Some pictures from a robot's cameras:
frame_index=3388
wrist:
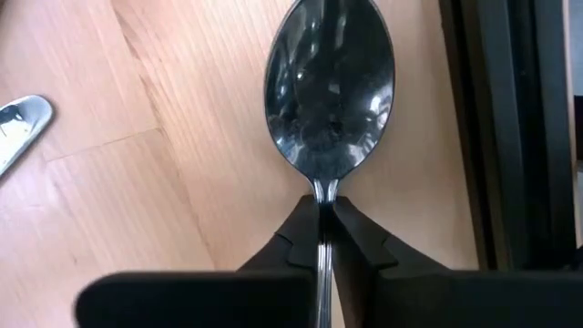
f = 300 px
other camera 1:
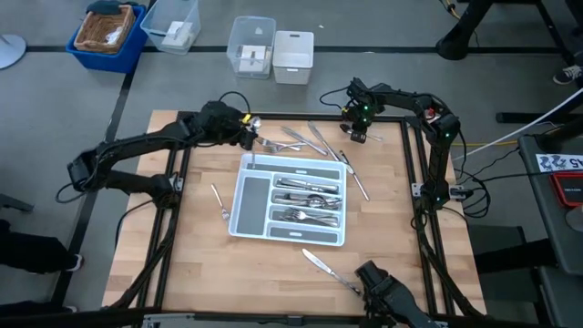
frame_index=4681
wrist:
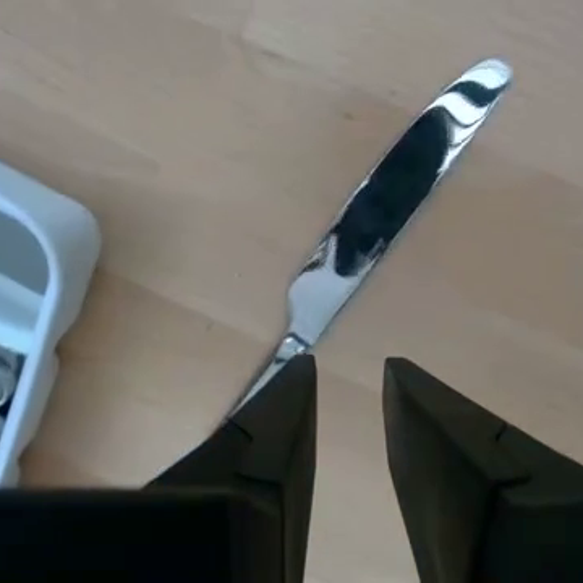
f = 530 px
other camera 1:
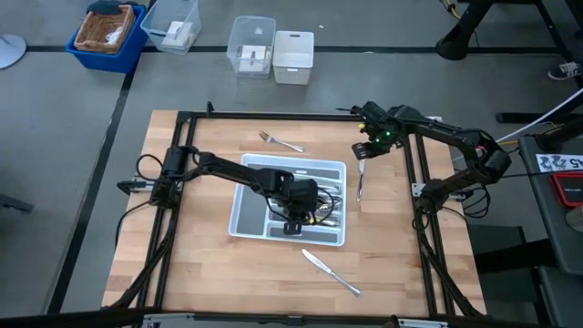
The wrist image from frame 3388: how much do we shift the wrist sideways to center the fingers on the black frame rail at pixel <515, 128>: Right by 5.2 cm
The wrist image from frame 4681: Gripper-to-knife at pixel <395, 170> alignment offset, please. Right by 2.0 cm, then up by 3.2 cm
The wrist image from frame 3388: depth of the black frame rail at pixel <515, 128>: Approx. 8.1 cm
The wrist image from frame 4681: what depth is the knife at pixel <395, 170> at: Approx. 17.5 cm
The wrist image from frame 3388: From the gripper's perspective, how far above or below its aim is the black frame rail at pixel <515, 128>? Up by 3.7 cm
